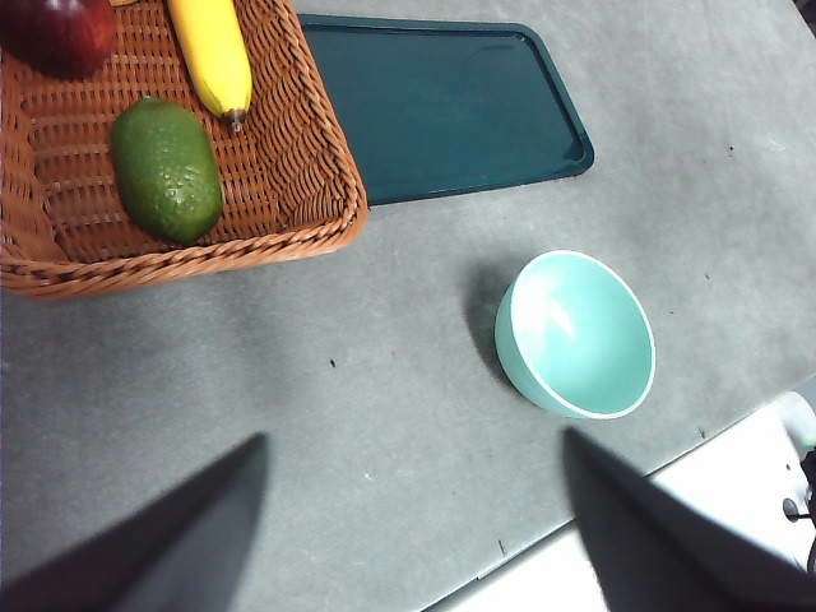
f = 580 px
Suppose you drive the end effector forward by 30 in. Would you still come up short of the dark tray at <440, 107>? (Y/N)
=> N
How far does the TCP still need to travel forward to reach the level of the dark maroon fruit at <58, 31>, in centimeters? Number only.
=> 23.2
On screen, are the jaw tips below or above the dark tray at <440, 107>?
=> below
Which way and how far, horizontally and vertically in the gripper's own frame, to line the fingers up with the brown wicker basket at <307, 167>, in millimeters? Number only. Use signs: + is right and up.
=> -69, 26
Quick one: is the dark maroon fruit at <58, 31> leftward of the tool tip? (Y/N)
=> Y
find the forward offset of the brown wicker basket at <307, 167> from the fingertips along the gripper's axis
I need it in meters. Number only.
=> 0.263
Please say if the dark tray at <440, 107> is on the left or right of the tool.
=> right
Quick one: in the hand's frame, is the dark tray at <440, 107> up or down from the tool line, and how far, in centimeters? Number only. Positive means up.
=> 5.7
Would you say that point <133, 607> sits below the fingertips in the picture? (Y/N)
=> Y
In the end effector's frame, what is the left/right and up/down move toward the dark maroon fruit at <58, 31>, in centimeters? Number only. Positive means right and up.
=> -19.1, 10.0
